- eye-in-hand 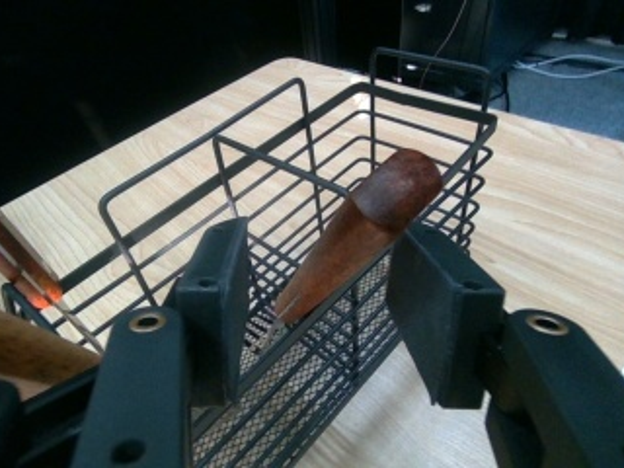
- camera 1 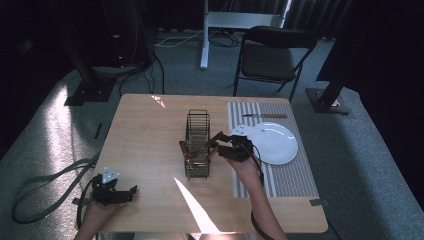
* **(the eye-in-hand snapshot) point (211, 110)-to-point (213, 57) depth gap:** 72.9 cm
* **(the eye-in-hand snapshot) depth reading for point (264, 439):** 22.6 cm
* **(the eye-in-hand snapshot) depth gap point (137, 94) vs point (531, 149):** 73.6 cm
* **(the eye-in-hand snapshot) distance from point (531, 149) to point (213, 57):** 110.3 cm
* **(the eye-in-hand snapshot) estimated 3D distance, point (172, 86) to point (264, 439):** 117.6 cm
